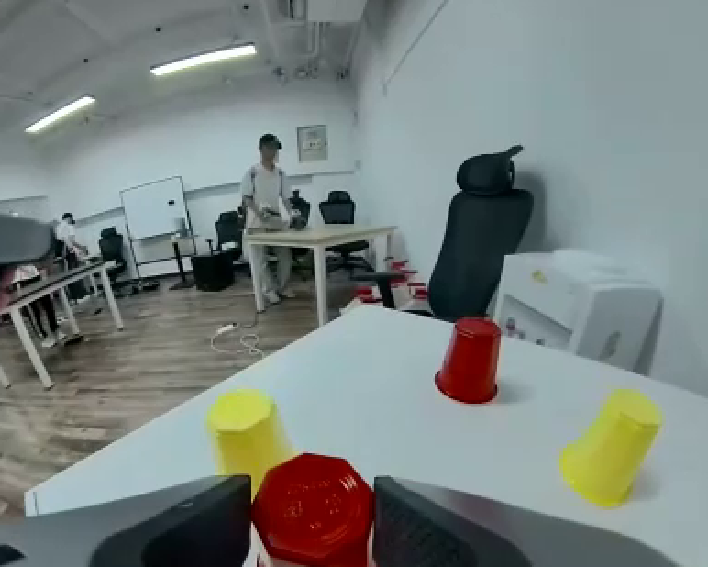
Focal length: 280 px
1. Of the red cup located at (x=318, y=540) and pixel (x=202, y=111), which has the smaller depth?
The red cup located at (x=318, y=540)
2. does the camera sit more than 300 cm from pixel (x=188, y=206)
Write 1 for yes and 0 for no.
1
